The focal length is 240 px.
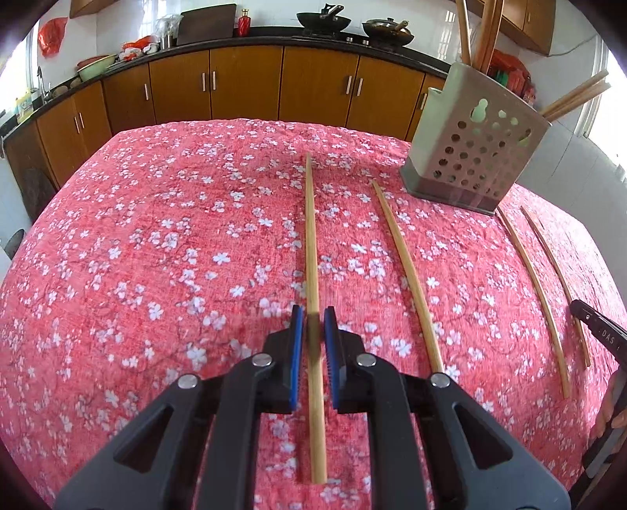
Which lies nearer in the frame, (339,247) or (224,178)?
(339,247)

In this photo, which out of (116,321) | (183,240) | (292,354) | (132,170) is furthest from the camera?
(132,170)

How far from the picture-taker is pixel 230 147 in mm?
238

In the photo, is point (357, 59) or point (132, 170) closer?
point (132, 170)

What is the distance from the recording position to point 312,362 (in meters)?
0.110

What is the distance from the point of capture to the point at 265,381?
0.068 meters

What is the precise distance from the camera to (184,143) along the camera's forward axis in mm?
240

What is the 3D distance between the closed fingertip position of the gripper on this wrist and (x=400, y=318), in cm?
5.4

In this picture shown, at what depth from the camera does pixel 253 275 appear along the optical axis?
0.142m

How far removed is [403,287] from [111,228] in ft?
0.764

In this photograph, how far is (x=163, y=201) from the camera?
0.174 meters

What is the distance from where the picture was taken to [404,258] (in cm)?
16.2

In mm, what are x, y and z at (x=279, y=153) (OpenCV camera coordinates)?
(-35, -109, 238)

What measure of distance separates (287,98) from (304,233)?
1210mm

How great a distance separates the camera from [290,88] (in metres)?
1.014

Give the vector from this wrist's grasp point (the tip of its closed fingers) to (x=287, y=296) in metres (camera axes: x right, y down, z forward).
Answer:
(-0.014, -0.012, 0.006)

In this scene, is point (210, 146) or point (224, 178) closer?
point (224, 178)

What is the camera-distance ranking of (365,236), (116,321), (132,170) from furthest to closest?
(132,170), (365,236), (116,321)

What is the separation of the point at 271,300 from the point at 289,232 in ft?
0.177

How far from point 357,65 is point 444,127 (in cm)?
113.7

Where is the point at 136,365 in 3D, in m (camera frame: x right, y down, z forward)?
(-0.095, 0.060, 0.095)

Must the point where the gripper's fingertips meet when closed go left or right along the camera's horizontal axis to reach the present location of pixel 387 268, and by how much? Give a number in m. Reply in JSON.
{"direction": "right", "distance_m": 0.051}

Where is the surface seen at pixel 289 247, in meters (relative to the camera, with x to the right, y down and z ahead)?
(-0.016, -0.006, 0.160)

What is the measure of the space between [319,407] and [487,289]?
0.522 ft

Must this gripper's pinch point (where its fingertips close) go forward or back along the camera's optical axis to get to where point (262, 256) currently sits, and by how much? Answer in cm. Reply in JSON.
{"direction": "forward", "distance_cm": 2.1}

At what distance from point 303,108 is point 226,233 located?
4.020 feet

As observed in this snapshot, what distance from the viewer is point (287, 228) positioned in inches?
6.71
